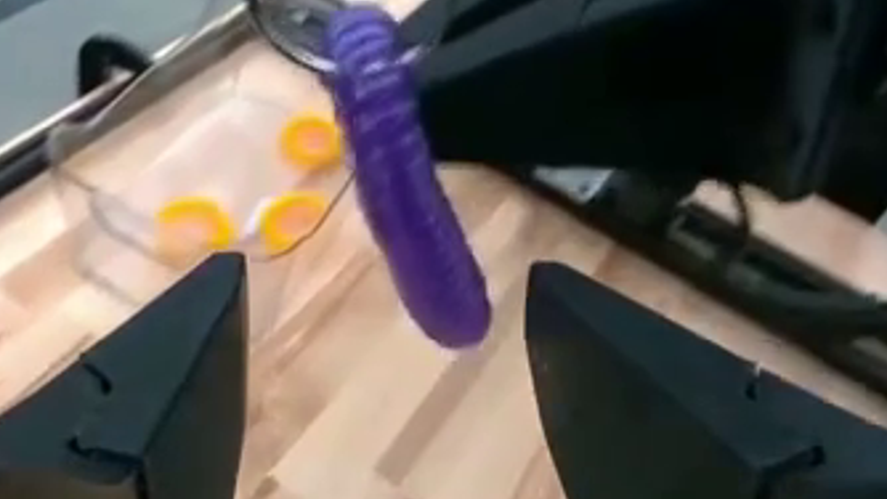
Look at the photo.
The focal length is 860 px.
Looking at this photo, what's the depth of the purple spring keychain at column 362, row 62? -> ~0.122 m
The purple spring keychain at column 362, row 62 sideways from the fingers: how far? -> left by 0.004 m
To point my fingers straight at the purple spring keychain at column 362, row 62, up or down in my image? -> up
